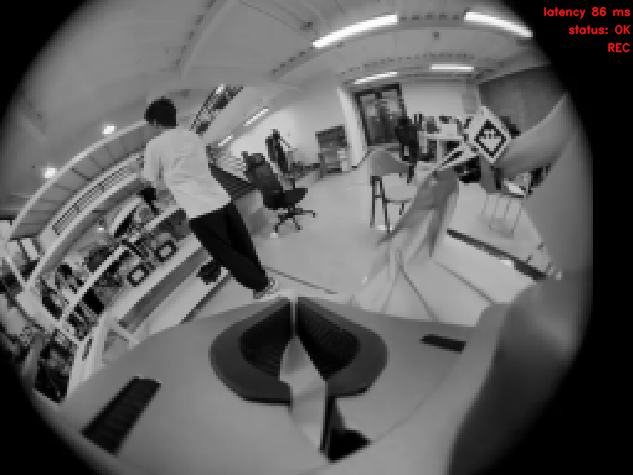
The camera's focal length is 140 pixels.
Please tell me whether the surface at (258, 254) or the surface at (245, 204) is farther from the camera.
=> The surface at (245, 204) lies farther out.
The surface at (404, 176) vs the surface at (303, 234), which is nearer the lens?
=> It's the surface at (303, 234).
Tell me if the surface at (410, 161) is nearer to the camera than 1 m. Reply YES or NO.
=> NO
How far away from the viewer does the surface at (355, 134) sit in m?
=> It's roughly 3.54 m from the lens.
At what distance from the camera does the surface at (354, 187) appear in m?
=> Its depth is about 2.54 m.
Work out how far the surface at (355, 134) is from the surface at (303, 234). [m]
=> They're about 3.89 m apart.
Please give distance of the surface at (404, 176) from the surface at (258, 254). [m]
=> Just about 3.06 m.
